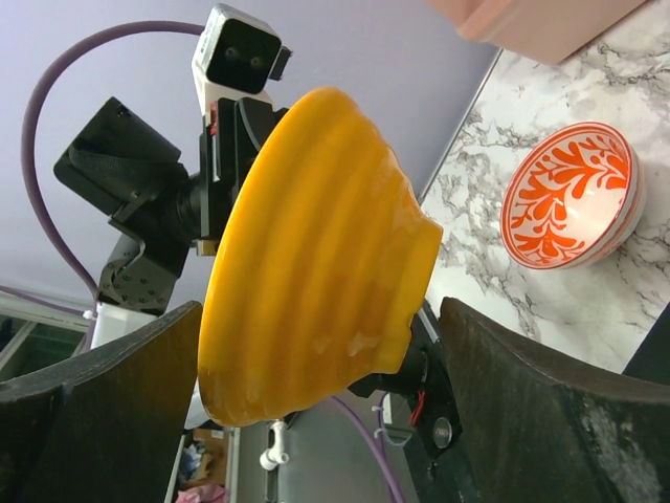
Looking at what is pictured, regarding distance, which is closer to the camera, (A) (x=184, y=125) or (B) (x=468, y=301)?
(B) (x=468, y=301)

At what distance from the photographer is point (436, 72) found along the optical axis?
60.7 centimetres

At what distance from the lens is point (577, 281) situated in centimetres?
33.7

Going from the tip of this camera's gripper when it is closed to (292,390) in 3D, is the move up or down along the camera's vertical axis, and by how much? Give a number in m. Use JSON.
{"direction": "down", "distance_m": 0.020}

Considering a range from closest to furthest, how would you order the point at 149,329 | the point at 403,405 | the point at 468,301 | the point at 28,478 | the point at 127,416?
the point at 28,478, the point at 127,416, the point at 149,329, the point at 468,301, the point at 403,405

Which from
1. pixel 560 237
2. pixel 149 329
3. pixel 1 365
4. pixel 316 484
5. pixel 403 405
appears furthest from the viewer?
pixel 1 365

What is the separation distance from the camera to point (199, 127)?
1.953 ft

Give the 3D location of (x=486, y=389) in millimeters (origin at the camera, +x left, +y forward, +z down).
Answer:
(-37, 101, 33)

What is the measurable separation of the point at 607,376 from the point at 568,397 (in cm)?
1.9

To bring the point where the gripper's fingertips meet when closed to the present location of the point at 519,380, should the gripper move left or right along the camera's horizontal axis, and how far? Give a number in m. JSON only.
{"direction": "right", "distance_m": 0.043}

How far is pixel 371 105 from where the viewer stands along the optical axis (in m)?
0.619

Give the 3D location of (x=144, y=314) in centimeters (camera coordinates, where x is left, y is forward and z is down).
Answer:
(17.3, 36.7, 5.5)

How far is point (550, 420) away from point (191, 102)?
24.08 inches

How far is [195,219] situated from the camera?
0.291 metres

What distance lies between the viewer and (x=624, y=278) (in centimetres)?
30.1

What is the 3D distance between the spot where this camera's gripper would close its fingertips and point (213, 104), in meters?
0.163

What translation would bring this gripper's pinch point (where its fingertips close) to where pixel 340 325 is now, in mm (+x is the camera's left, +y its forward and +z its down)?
(-7, -29, 1)

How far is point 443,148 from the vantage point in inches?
26.28

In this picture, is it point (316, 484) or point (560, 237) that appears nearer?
point (560, 237)

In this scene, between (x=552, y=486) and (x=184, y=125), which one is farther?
(x=184, y=125)

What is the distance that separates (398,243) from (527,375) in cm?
5.8

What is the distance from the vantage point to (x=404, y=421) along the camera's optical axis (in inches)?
19.71

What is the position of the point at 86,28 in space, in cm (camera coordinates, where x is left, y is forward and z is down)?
(31.9, 51.5, -28.5)

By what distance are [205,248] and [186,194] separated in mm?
76

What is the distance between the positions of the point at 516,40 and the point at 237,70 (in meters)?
0.288

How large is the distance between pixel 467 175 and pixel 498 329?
18.18 inches

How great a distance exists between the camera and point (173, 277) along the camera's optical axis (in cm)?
33.3
